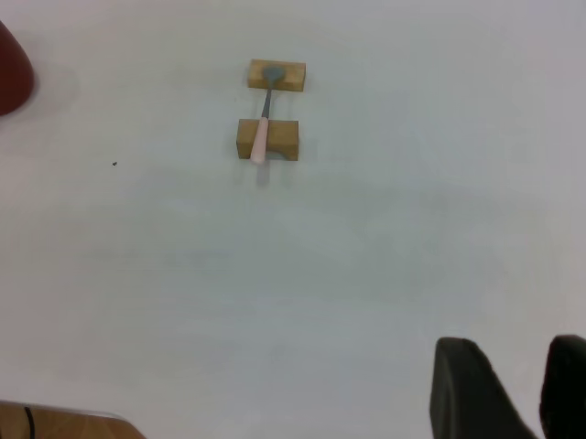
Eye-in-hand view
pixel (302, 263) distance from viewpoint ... 51.2 centimetres
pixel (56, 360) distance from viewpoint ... 46.7 centimetres
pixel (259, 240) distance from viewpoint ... 52.4 centimetres
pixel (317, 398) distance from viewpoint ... 45.3 centimetres
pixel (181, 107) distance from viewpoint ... 60.2 centimetres
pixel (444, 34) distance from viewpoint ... 65.9 centimetres
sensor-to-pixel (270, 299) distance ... 49.5 centimetres
